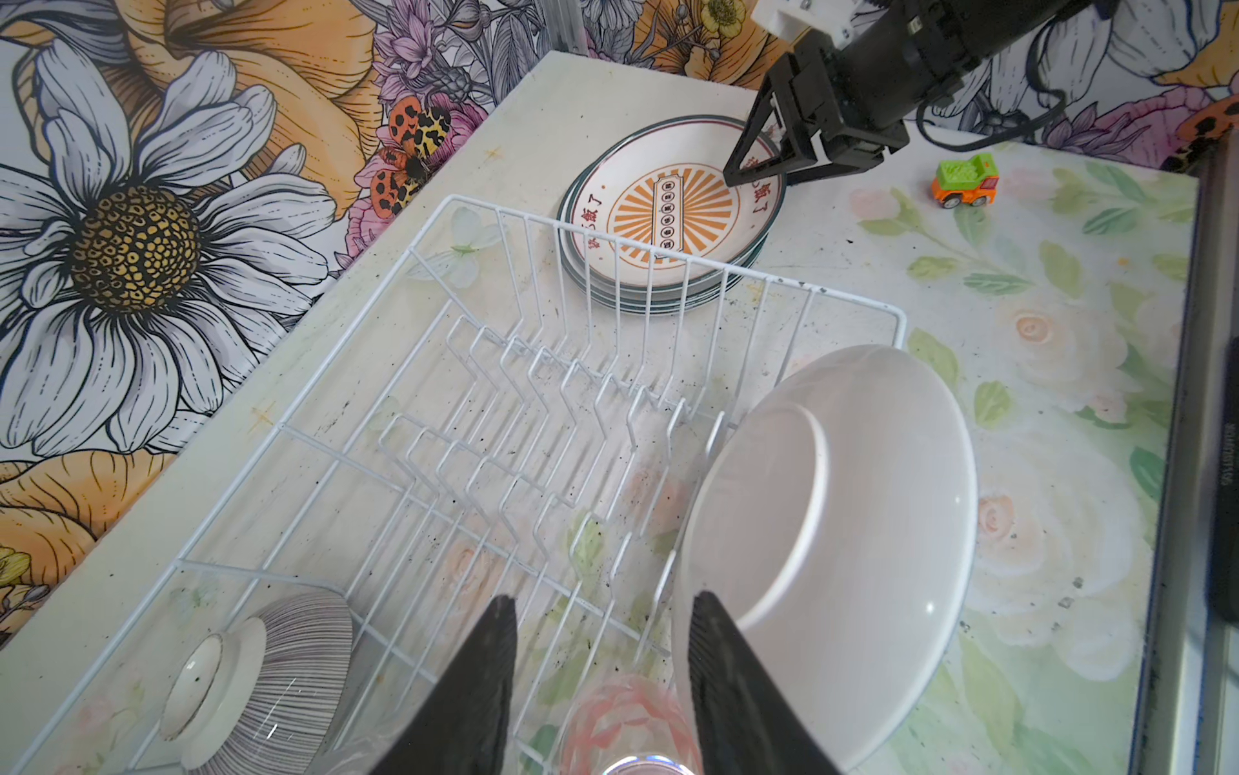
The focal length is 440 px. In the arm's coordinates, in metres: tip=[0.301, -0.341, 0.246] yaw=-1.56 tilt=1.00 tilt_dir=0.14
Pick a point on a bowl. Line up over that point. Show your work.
Bowl: at (251, 703)
Spot straight below the gripper: (665, 635)
Error right in the picture ~ -0.227 m
Error up in the picture ~ -0.031 m
Picture right, in the arm's axes = (cos(yaw), sin(yaw)) = (cos(-1.56), sin(-1.56)) = (0.011, -1.000)
Picture up, in the arm's axes = (-sin(yaw), cos(yaw)) = (1.000, 0.011)
Move = error right * picture right + error up * picture up = -0.227 * (0.011, -1.000) + (-0.031) * (1.000, 0.011) = (-0.033, 0.227) m
Goal = tip + move = (0.301, -0.341) + (-0.033, 0.227) = (0.268, -0.114) m
Length of the move = sqrt((-0.033)**2 + 0.227**2) = 0.229 m
Already lined up (within 0.02 m)? 0.229 >= 0.02, so no
